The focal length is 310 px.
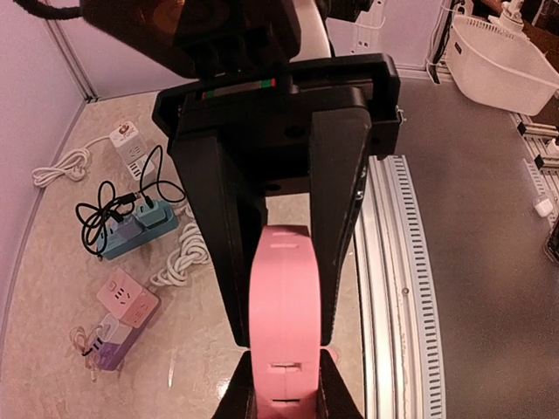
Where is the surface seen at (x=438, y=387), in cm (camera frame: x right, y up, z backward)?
(24.4, -27.3, -37.8)

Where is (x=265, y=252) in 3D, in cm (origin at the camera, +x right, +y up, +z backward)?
(-0.4, -1.2, -8.6)

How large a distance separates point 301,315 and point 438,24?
860 mm

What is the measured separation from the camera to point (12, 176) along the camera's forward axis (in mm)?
525

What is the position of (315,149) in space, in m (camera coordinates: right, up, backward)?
(0.012, 0.020, -0.101)

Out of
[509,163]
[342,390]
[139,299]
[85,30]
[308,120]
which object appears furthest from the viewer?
[85,30]

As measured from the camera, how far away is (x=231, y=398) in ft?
0.22

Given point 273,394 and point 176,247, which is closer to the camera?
point 273,394

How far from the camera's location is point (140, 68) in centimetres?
76.5

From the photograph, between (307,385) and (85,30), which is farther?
(85,30)

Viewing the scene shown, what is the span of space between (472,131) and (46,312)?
1011 mm

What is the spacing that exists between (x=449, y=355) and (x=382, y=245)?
0.22m

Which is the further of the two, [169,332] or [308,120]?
[169,332]

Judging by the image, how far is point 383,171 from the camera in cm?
57.9

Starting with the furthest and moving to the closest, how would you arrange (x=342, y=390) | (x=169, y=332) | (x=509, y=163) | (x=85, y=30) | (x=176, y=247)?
(x=85, y=30) → (x=509, y=163) → (x=176, y=247) → (x=169, y=332) → (x=342, y=390)

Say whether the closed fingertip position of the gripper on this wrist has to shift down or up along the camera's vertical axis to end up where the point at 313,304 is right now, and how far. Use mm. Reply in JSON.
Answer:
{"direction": "up", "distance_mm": 28}

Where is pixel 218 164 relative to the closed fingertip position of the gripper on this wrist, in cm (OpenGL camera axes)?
(-2.3, 6.7, -1.3)

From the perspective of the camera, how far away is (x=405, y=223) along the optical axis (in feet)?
1.71

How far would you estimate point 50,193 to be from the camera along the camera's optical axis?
60.0 cm

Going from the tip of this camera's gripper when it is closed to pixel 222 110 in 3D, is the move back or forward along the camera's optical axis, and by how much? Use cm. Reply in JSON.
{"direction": "forward", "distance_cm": 1.8}

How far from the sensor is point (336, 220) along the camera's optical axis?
0.315 ft

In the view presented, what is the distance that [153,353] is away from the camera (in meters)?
0.43

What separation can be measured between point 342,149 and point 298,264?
0.141 feet

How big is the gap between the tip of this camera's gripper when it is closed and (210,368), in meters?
0.39

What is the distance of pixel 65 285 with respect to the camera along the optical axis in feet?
1.59

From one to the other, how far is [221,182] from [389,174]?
52.7 centimetres

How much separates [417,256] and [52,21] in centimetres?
102.7
